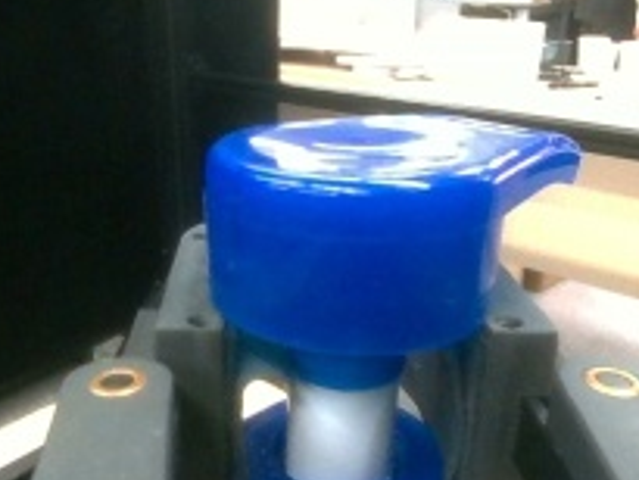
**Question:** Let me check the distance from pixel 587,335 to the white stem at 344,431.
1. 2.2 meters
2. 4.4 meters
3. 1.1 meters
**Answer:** 1.

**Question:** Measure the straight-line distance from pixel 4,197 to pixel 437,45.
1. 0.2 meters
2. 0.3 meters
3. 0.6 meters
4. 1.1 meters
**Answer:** 4.

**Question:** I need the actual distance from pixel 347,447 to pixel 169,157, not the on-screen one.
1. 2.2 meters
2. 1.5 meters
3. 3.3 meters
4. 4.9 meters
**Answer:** 2.

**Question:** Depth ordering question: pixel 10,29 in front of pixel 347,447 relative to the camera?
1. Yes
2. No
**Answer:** 2.

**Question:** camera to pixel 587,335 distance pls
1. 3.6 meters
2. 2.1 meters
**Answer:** 2.

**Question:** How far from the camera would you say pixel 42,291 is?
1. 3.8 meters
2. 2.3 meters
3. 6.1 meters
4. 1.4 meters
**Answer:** 4.

